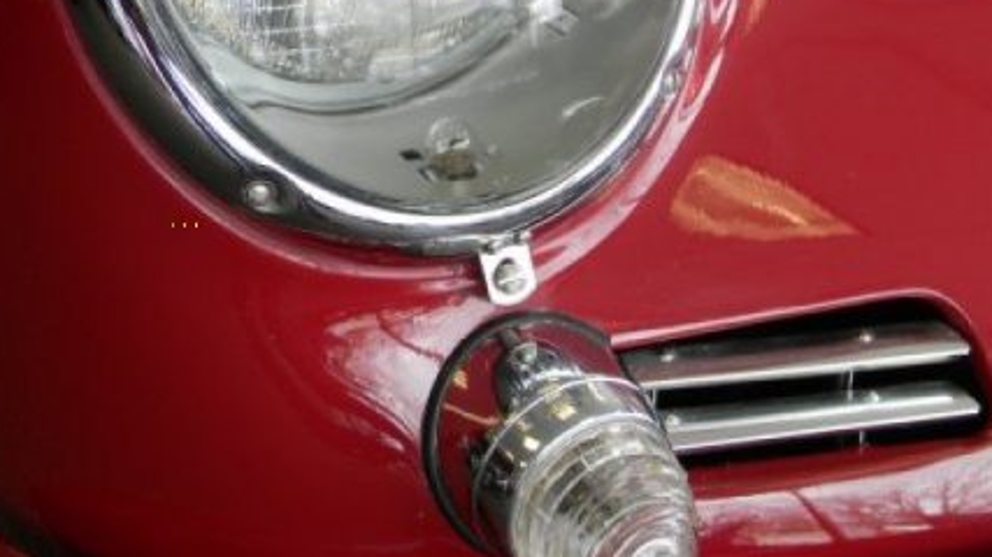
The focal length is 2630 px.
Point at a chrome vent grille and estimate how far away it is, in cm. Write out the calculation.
Position in the image: (814, 384)
Edges: (637, 384), (972, 374)
Size in the image = sqrt((972 - 637)^2 + (384 - 374)^2) = 335 px
Physical size: about 10.6 cm
Distance = focal length * physical size / size in the image = 2630 * 10.6 / 335 = 83.2 cm
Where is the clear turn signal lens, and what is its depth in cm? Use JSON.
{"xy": [565, 469], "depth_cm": 76.2}
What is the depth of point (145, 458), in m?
0.802
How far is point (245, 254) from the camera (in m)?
0.791
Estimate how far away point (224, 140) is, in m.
0.772
